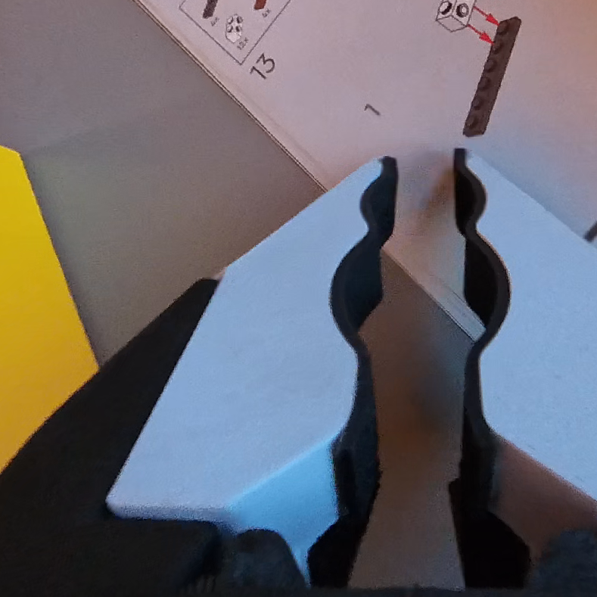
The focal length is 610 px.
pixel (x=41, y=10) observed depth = 22.6 centimetres.
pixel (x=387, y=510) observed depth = 15.8 centimetres.
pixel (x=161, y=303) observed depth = 19.6 centimetres.
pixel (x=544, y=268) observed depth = 9.1 centimetres.
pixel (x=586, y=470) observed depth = 6.5 centimetres.
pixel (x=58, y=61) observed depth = 22.1 centimetres.
